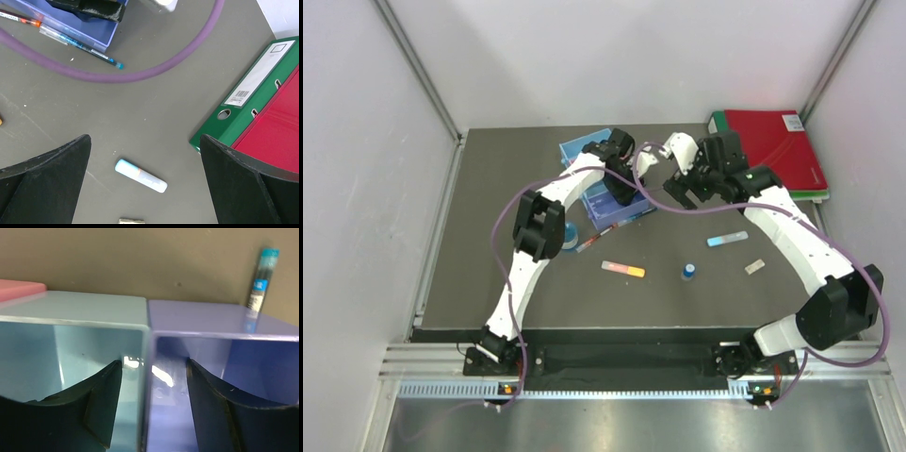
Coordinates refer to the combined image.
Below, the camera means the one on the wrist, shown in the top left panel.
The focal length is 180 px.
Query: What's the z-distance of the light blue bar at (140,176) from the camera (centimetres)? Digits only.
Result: 35.3
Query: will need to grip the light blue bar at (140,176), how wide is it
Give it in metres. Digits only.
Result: 0.024
